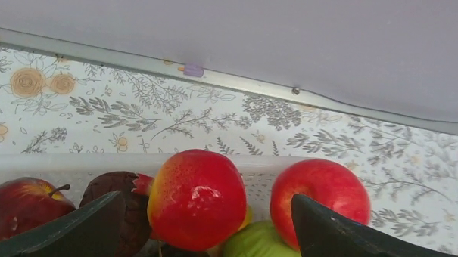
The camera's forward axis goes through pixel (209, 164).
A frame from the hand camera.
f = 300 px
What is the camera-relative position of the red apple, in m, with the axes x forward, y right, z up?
(0.219, 0.080, -0.021)
